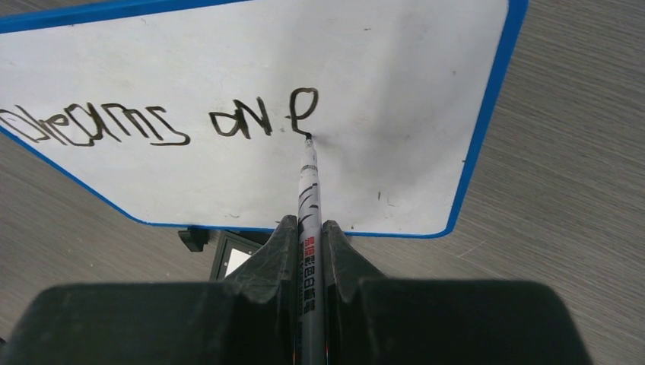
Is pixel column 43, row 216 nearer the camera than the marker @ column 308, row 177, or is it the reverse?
The marker @ column 308, row 177, by the look of it.
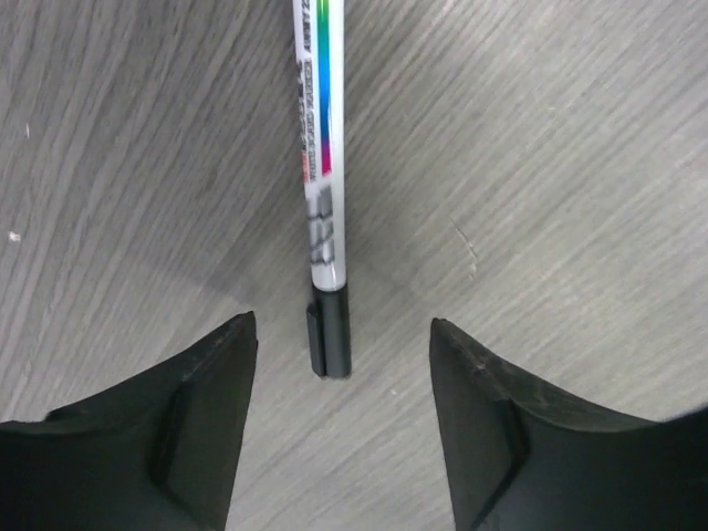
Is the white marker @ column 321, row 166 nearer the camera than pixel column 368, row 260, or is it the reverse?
The white marker @ column 321, row 166, by the look of it.
